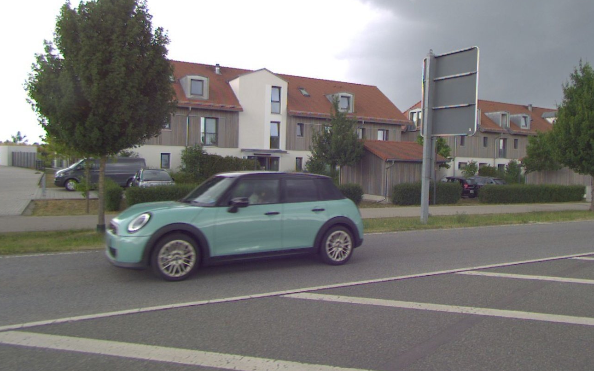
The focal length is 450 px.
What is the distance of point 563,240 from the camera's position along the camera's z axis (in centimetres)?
988

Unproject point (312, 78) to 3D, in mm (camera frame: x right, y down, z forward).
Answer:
(1614, -10338, 45192)

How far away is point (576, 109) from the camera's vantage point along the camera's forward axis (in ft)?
74.1

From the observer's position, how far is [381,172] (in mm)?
26787

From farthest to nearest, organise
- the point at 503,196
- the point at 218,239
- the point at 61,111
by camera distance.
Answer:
the point at 503,196 → the point at 61,111 → the point at 218,239

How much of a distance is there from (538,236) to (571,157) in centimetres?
1544

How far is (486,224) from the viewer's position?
1255 centimetres

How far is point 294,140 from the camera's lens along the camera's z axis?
129 feet

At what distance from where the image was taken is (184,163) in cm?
3259

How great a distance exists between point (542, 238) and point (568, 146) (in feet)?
51.6

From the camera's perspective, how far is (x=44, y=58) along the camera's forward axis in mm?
11072

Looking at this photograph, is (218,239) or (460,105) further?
(460,105)

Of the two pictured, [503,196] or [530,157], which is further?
[530,157]

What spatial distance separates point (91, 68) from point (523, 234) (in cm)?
1089

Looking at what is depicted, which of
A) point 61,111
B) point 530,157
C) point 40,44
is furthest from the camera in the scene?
point 530,157

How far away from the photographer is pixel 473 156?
50.4m

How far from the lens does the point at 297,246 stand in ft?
22.4

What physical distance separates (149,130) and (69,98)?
89.2 inches

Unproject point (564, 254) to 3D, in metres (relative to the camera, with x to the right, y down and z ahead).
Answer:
(4.86, 1.20, 8.15)

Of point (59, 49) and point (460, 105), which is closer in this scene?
point (59, 49)

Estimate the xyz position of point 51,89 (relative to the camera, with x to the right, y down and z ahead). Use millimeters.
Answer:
(-6021, -2254, 11193)

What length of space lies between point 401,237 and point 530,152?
104ft

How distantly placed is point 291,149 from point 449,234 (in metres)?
29.6
